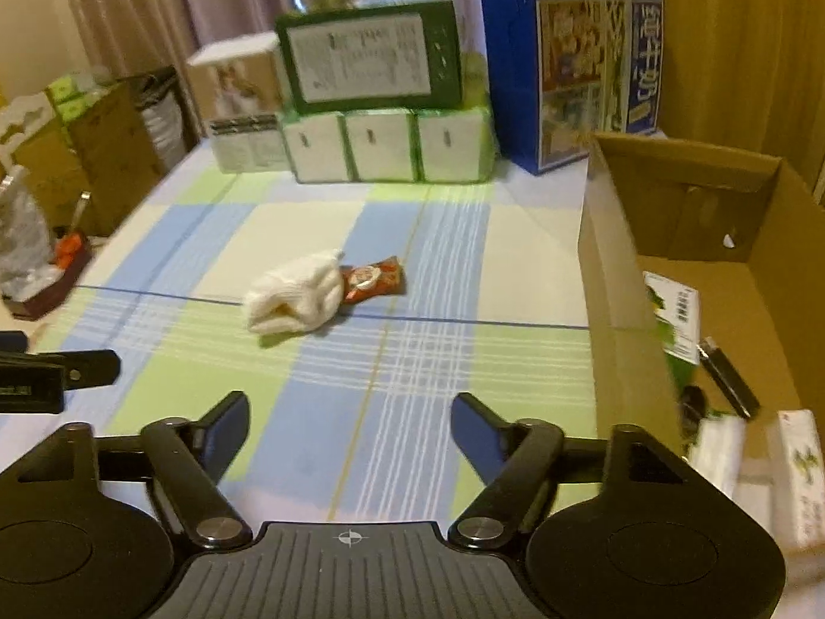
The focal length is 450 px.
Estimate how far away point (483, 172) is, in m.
0.499
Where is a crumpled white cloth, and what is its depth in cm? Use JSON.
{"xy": [294, 292], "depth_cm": 36.8}
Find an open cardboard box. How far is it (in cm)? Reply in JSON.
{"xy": [624, 262], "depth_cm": 22.6}
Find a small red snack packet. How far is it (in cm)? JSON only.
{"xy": [373, 277], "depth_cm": 39.9}
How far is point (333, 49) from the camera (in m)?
0.439
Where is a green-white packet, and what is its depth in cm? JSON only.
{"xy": [675, 316], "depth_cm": 26.6}
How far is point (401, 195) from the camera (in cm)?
51.7
